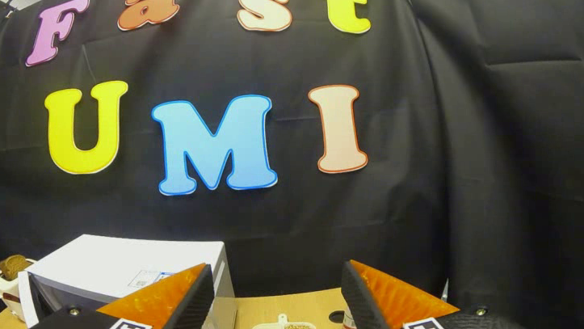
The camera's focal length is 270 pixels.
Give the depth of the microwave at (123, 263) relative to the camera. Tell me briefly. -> Along the camera's viewing axis, the microwave at (123, 263) is 38.7 centimetres out.
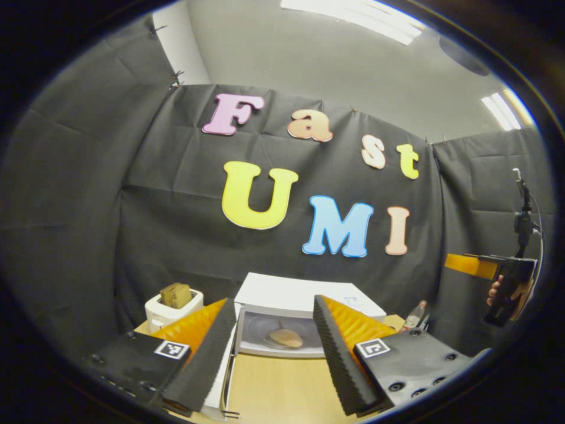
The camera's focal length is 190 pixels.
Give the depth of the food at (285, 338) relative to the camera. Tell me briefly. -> Along the camera's viewing axis, the food at (285, 338) is 51.3 centimetres out.
